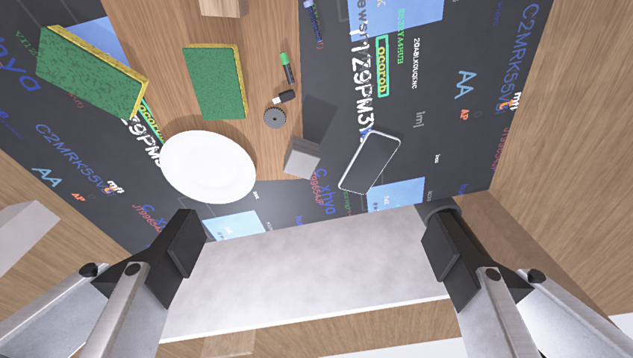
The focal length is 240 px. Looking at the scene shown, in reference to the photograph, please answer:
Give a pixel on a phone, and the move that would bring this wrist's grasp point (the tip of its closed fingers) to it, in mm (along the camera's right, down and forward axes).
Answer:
[369, 162], offset (105, -55, 353)

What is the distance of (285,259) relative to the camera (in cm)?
74.2

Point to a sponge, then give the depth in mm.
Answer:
(217,80), 330 mm

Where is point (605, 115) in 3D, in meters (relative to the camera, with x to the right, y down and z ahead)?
(1.670, -0.370, 1.368)

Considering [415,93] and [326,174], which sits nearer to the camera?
[415,93]

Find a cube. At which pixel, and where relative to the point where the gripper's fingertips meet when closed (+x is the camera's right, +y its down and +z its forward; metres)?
(301, 157), offset (-0.025, -0.058, 0.285)

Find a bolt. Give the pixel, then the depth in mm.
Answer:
(313, 19), 313 mm

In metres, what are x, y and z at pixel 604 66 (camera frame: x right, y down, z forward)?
(1.452, -0.567, 1.192)

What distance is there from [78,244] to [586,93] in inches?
134.24

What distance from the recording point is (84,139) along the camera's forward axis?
40.5cm

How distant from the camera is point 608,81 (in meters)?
1.242

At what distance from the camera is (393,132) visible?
437 mm

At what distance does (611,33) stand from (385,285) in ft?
5.248

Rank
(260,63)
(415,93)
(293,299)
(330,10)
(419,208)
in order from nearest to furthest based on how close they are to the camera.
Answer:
1. (330,10)
2. (260,63)
3. (415,93)
4. (419,208)
5. (293,299)

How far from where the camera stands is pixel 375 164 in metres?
0.470

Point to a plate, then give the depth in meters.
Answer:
(207, 166), 0.452 meters

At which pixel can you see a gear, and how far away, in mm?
(276,114), 392 mm

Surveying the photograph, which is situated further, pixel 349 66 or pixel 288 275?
pixel 288 275

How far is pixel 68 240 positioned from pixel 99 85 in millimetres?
2145

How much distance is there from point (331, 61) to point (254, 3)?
125mm

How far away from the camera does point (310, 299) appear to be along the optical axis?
0.633m

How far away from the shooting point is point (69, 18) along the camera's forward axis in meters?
0.303

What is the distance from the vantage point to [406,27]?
0.334 m
